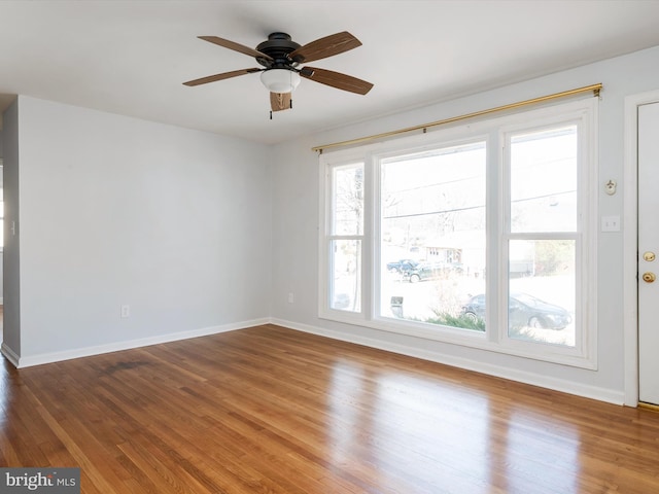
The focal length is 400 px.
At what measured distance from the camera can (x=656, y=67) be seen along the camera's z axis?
2754 mm

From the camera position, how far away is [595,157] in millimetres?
2975

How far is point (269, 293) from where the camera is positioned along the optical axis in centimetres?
571

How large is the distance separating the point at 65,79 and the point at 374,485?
377 centimetres

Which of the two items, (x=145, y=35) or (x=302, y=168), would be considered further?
(x=302, y=168)

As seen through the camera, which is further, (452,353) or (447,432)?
(452,353)

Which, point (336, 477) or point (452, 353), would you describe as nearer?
point (336, 477)

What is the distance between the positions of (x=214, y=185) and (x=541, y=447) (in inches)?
172

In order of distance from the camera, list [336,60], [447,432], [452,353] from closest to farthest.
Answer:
[447,432]
[336,60]
[452,353]

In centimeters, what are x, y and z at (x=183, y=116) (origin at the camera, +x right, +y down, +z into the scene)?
(-159, -142, 436)

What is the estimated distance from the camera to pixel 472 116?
3.62 m

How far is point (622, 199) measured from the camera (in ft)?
9.43

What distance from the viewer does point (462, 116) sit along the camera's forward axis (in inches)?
144

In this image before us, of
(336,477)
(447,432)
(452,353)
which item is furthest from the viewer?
(452,353)

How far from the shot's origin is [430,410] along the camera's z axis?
9.04ft

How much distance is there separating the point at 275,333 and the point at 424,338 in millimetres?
1964

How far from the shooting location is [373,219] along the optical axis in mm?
4488

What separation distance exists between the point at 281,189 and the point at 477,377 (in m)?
3.47

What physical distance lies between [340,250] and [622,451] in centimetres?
328

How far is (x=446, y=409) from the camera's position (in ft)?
9.08

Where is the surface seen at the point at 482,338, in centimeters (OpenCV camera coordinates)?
(138, 82, 360)

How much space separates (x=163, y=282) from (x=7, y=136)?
83.4 inches

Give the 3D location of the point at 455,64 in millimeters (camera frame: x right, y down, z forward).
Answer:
(957, -1387, 3031)
